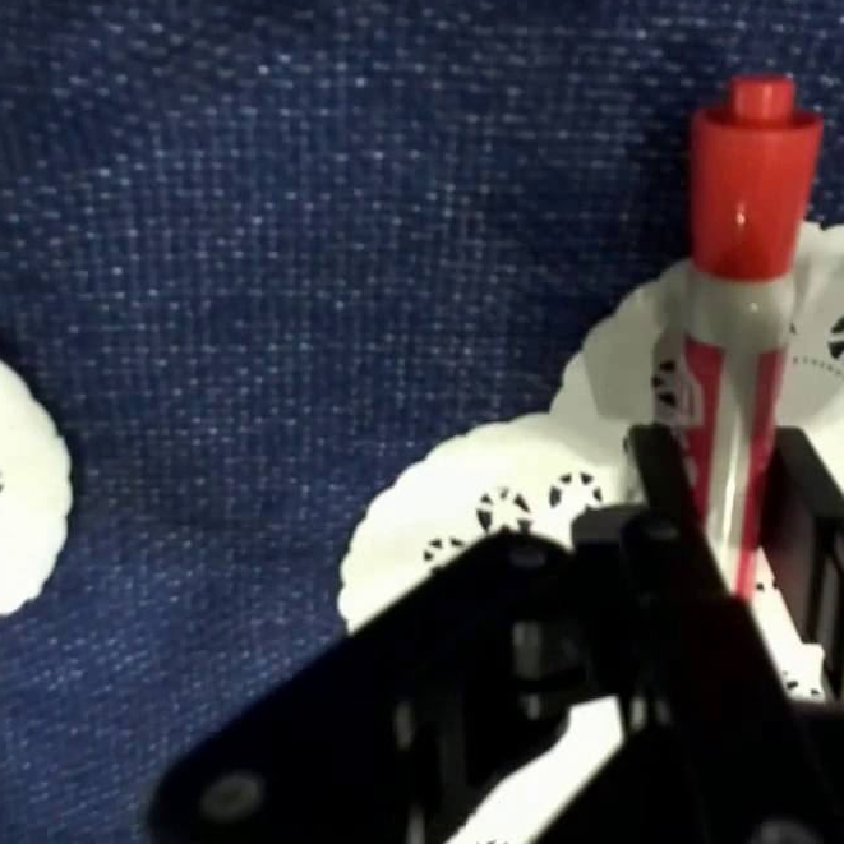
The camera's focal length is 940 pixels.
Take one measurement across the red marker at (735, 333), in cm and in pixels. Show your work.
Real size: about 1.6 cm
Endpoints: (685, 326), (788, 341)
Size in pixels = sqrt((788 - 685)^2 + (341 - 326)^2) = 104 px
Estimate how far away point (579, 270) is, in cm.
15.8
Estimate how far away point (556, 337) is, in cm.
16.4
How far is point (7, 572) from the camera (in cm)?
19.0
